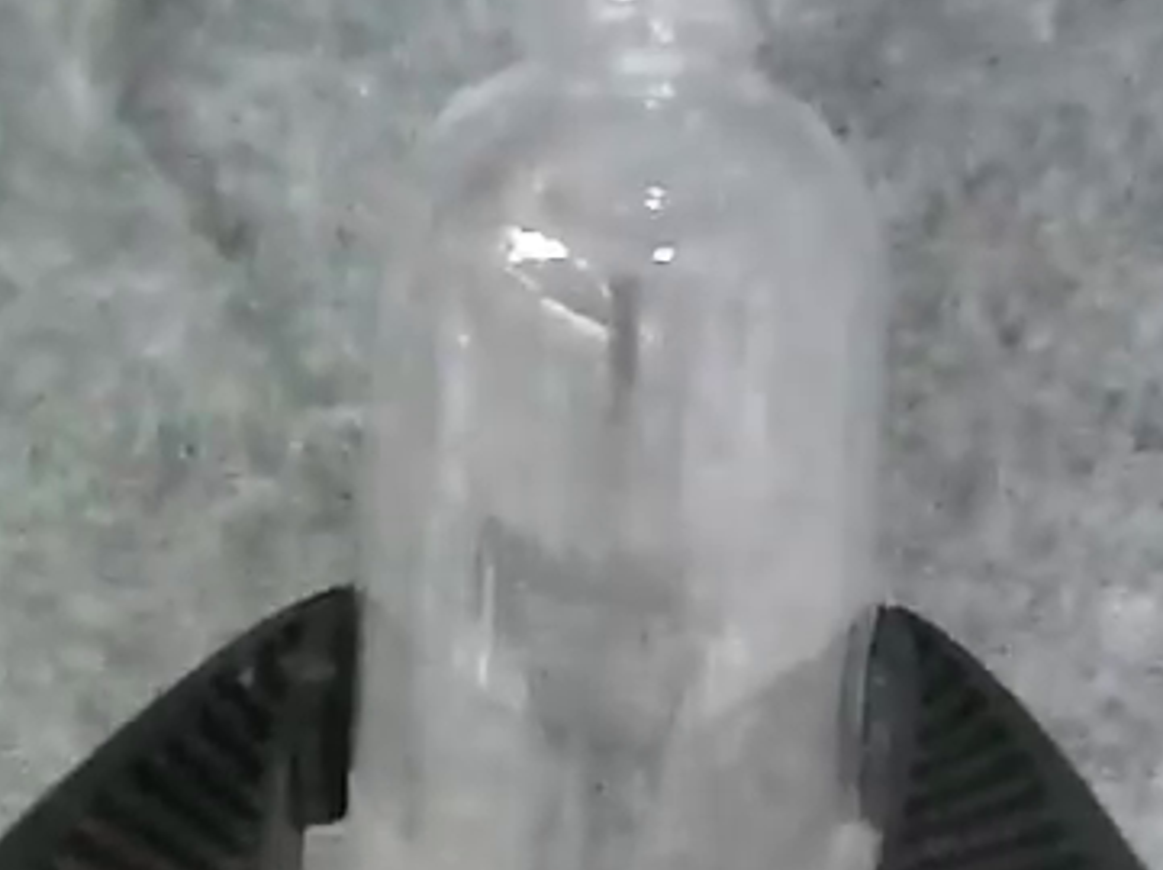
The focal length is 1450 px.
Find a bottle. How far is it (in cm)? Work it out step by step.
Position in the image: (562, 652)
Edge pixels: (364, 517), (870, 527)
Size in the image = √((870 − 364)² + (527 − 517)²) = 506 px
True size ≈ 4.9 cm
Distance from the camera = focal length × true size / size in the image = 1450 × 4.9 / 506 = 14.0 cm
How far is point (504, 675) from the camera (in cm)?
13.3
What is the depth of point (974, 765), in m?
0.11
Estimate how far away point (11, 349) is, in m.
0.13
